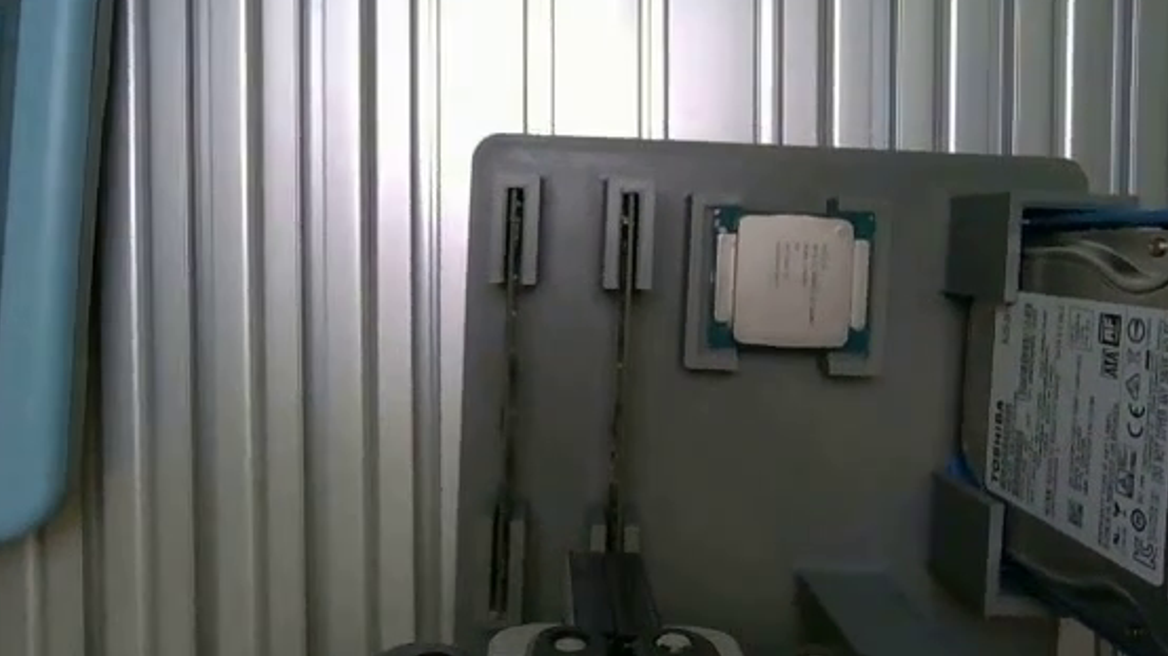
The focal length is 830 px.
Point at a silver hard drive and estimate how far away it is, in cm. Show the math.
Position in the image: (1110, 425)
Endpoints: (1087, 228), (1087, 625)
Size in pixels = 625 - 228 = 397 px
Physical size: about 10.2 cm
Depth = focal length * physical size / size in pixels = 830 * 10.2 / 397 = 21.3 cm
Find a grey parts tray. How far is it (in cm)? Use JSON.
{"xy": [751, 509], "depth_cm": 28.2}
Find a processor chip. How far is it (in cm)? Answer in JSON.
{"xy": [793, 277], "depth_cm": 26.6}
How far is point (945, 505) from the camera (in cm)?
27.0
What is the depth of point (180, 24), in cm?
28.8
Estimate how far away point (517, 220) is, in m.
0.258
